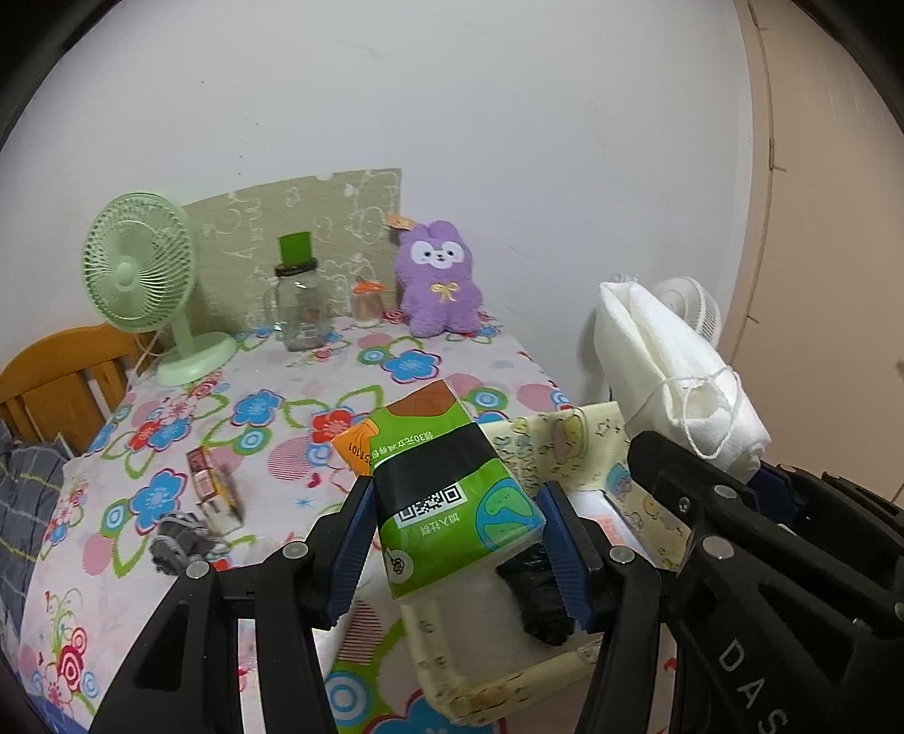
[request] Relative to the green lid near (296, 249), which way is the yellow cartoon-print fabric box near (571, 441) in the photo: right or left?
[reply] right
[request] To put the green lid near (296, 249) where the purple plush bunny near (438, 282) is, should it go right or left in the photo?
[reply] right
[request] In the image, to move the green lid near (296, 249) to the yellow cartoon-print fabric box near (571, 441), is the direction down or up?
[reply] down
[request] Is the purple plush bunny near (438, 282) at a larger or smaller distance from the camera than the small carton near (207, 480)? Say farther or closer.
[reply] farther
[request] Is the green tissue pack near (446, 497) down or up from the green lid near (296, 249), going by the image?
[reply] down
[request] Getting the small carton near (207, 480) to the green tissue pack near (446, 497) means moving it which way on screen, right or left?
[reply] right
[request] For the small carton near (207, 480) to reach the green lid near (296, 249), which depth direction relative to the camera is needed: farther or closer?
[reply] farther
